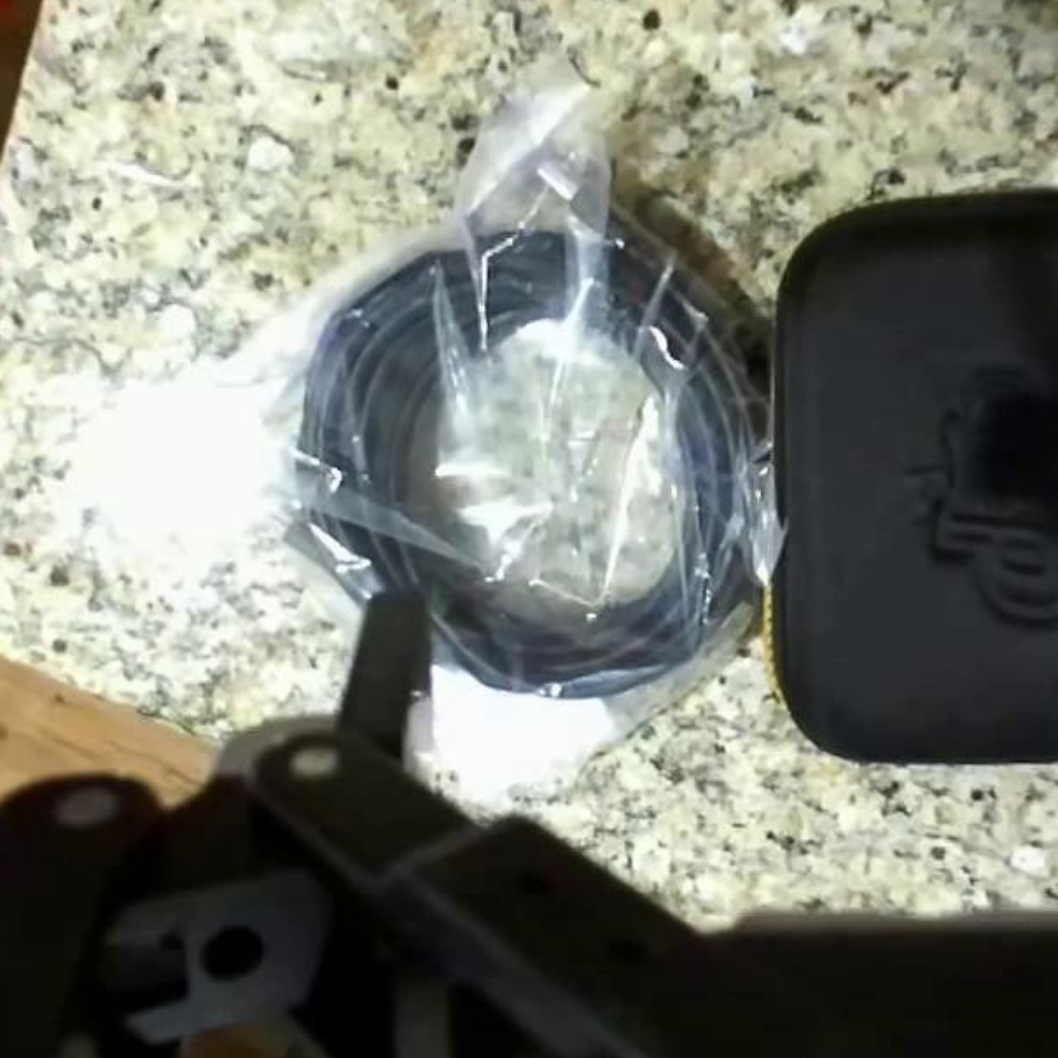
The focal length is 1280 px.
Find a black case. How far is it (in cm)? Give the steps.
Position in the image: (987, 317)
Edge pixels: (981, 762), (997, 194)
Size in pixels = √((997 - 981)² + (762 - 194)²) = 568 px
True size ≈ 13.3 cm
Depth = focal length · true size / size in pixels = 1280 · 13.3 / 568 = 30.0 cm
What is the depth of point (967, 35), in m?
0.335
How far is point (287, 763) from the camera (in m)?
0.114
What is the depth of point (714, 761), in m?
0.373
